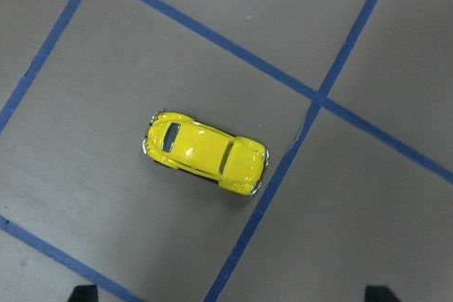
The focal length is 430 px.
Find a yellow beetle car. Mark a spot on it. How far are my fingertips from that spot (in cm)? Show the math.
Where the fingertips would meet: at (227, 296), depth ≈ 16.0 cm
Yellow beetle car: at (234, 161), depth ≈ 36.3 cm
Ahead = object depth - fingertip depth = 36.3 - 16.0 = 20.3 cm
Right of the fingertips ≈ 2.0 cm
Down from the fingertips ≈ -3.9 cm
Straight-line distance = sqrt(ahead^2 + right^2 + down^2) = sqrt(20.3^2 + 2.0^2 + (-3.9)^2) = 20.8 cm
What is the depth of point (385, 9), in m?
0.408
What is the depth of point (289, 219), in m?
0.390
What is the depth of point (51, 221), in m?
0.373
